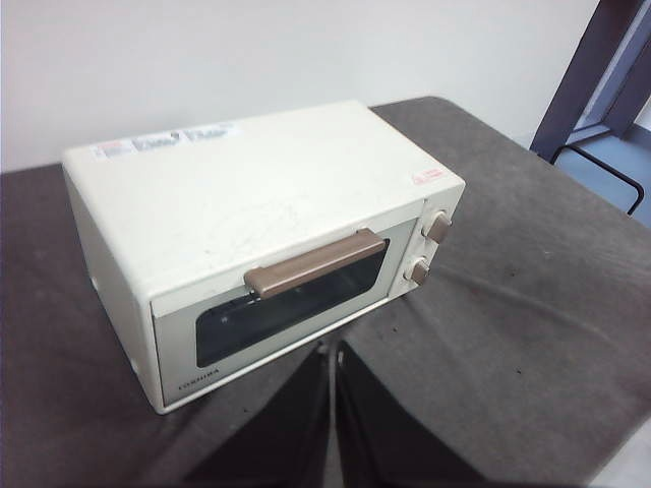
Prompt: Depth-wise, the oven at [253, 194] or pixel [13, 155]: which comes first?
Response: The oven at [253, 194].

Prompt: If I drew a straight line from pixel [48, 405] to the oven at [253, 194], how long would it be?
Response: 294 millimeters.

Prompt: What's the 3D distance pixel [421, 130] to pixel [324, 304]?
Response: 652 millimeters.

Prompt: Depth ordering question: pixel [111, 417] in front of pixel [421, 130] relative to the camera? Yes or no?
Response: Yes.

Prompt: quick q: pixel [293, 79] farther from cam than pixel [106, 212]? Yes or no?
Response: Yes.

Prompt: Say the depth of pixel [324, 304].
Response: 512 millimeters.

